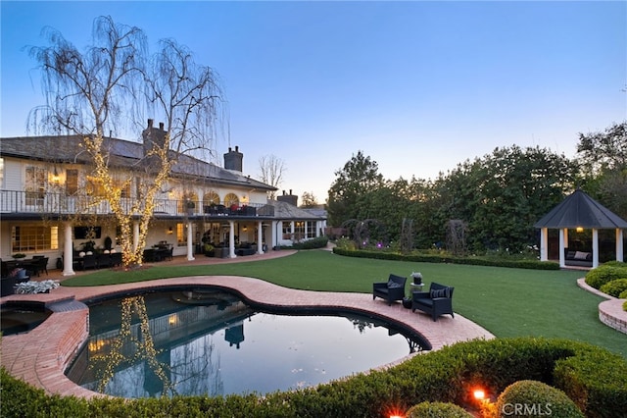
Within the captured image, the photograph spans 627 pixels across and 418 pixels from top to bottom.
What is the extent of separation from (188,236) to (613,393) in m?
19.0

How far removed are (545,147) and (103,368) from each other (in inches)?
989

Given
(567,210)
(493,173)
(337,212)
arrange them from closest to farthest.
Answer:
(567,210)
(493,173)
(337,212)

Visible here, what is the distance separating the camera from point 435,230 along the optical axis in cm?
2359

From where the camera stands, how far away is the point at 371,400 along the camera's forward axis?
3166 mm

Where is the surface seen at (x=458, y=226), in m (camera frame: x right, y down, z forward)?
(8.94, 1.05, 18.52)

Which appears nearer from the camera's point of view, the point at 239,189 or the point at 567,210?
the point at 567,210

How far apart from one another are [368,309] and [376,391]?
5.04 m

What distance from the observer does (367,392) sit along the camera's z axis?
317 cm

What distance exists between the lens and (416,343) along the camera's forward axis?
641 cm

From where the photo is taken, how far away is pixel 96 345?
21.9 ft

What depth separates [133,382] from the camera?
5.21m

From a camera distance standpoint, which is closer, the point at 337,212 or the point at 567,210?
the point at 567,210

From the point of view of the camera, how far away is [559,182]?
19969mm

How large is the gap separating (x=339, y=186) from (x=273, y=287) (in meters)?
33.3

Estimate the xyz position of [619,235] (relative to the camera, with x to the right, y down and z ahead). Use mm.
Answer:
(14640, 1288, 14414)

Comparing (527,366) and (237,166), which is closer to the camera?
(527,366)

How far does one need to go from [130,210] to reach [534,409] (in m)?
16.1

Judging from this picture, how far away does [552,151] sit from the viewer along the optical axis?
65.3ft

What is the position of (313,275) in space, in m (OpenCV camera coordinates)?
(0.02, 2.89, 13.20)

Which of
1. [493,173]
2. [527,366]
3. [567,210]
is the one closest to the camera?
[527,366]

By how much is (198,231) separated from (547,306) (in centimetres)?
2075

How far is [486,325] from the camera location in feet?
22.0
